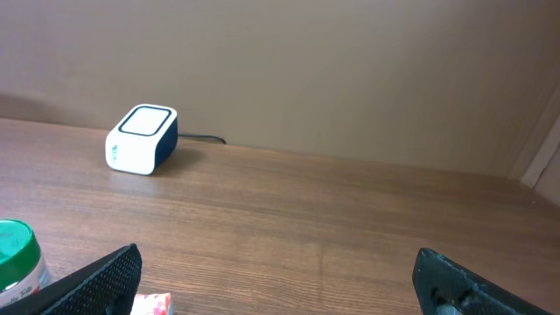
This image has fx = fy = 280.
Lining up the fingers on the container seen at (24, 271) means moving them 19.4 cm to the left and 9.8 cm down.
The green bottle cap has a depth from the camera of 21.2 cm.
The horizontal offset in the image from the tool tip to the green bottle cap is 19.4 cm to the left.
Counting only the direction the gripper points, the container is ahead of the jaw tips by 8.6 cm.
